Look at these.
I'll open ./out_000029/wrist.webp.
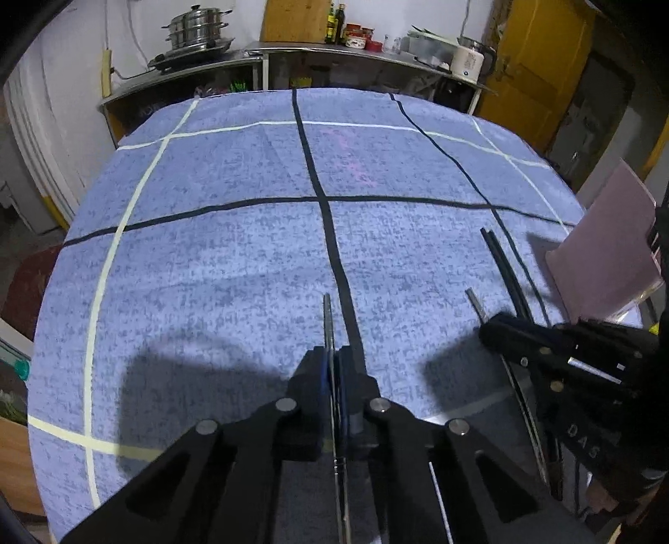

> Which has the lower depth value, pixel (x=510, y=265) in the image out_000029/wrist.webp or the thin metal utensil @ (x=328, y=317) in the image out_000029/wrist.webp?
the thin metal utensil @ (x=328, y=317) in the image out_000029/wrist.webp
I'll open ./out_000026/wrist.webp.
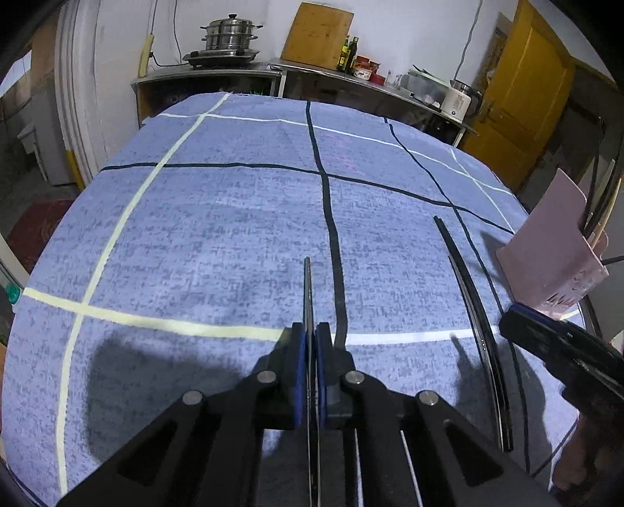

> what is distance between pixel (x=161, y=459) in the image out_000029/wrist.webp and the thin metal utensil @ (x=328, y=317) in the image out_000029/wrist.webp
10.4 cm
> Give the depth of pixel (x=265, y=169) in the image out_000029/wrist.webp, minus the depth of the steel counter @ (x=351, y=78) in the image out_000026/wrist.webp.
-69.3 cm
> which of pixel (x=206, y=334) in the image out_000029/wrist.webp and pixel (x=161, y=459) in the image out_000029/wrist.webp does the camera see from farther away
pixel (x=206, y=334) in the image out_000029/wrist.webp
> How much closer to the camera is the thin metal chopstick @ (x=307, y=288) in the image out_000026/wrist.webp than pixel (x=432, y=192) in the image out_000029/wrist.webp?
6.1 cm
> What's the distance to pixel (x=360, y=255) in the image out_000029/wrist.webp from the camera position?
16.0 cm
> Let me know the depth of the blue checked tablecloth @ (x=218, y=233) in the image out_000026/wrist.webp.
15.3 cm
